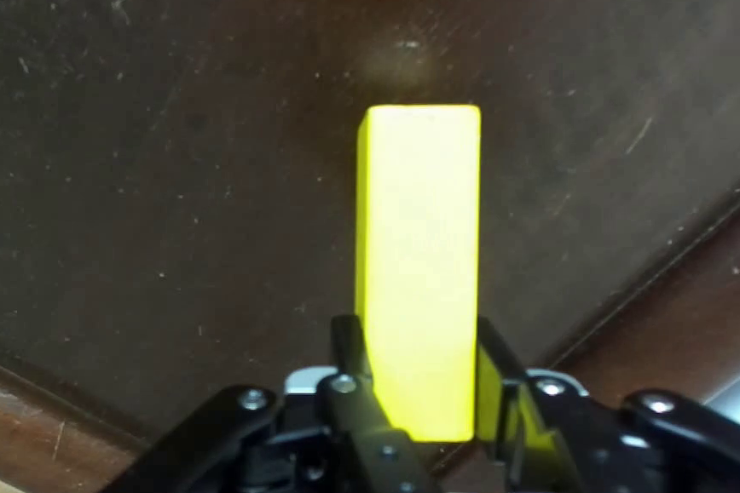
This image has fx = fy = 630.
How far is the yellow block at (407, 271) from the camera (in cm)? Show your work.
Real size: about 2.9 cm
Opposite edges: (356, 271), (477, 273)
Size in the image = sqrt((477 - 356)^2 + (273 - 271)^2) = 121 px
Distance = focal length * real size / size in the image = 630 * 2.9 / 121 = 15.1 cm
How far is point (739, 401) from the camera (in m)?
0.215
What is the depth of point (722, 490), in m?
0.108
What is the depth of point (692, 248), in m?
0.218
